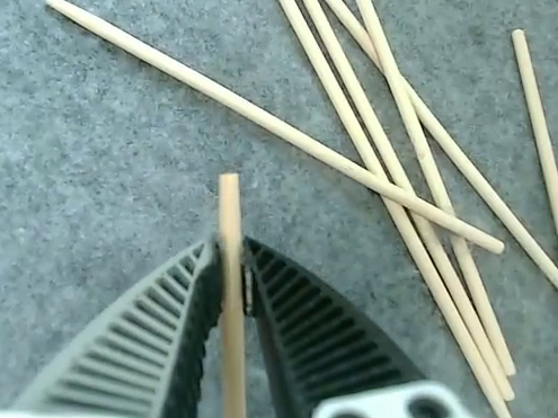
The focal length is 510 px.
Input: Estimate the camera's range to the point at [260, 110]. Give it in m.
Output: 0.198 meters
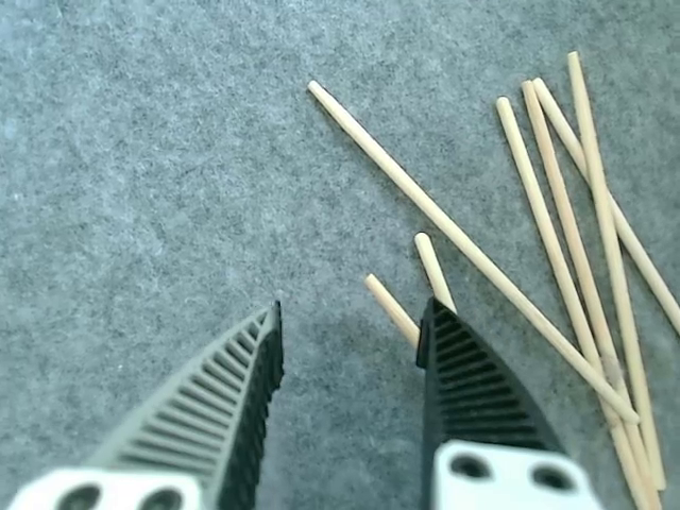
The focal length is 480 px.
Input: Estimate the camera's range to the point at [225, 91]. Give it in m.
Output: 0.196 meters
